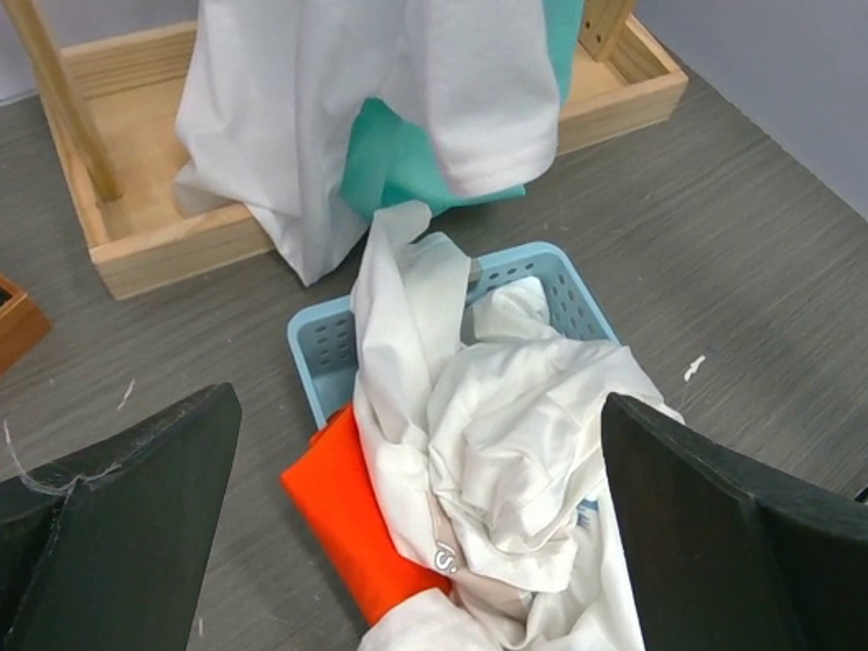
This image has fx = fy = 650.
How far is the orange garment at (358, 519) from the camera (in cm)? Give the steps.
True span ≈ 9.8 cm
Endpoints: (313, 439), (403, 599)
Apparent span = √((403 − 313)² + (599 − 439)²) = 184 px
Distance from the camera = focal length × true span / apparent span = 650 × 9.8 / 184 = 34.6 cm
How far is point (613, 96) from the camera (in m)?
0.610
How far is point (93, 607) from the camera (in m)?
0.086
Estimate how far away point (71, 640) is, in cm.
8.0
